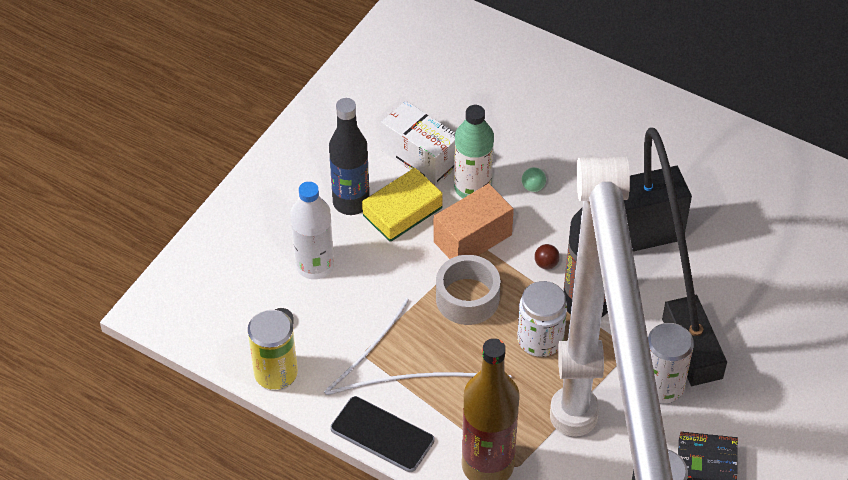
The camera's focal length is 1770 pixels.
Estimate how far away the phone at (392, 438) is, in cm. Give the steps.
Real size ≈ 14.3 cm
Endpoints: (340, 412), (425, 455)
Size in pixels = √((425 - 340)² + (455 - 412)²) = 95 px
Depth = focal length · real size / size in pixels = 1770 · 14.3 / 95 = 266.4 cm
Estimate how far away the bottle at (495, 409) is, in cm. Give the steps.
Real size ≈ 7.5 cm
Endpoints: (463, 407), (517, 411)
Size in pixels = √((517 - 463)² + (411 - 407)²) = 54 px
Depth = focal length · real size / size in pixels = 1770 · 7.5 / 54 = 245.8 cm
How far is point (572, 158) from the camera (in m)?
2.900
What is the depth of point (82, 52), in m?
4.011
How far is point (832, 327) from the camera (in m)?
2.696
